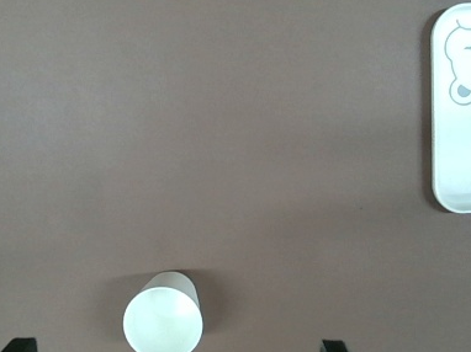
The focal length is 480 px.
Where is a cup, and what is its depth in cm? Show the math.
Pixel: (163, 319)
Endpoints: (139, 292), (194, 347)
Size in pixels = √((194 − 139)² + (347 − 292)²) = 78 px
Real size ≈ 7.6 cm
Depth = focal length × real size / size in pixels = 480 × 7.6 / 78 = 46.8 cm
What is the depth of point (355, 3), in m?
0.50
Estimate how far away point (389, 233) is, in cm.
53.4
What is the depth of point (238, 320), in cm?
54.9
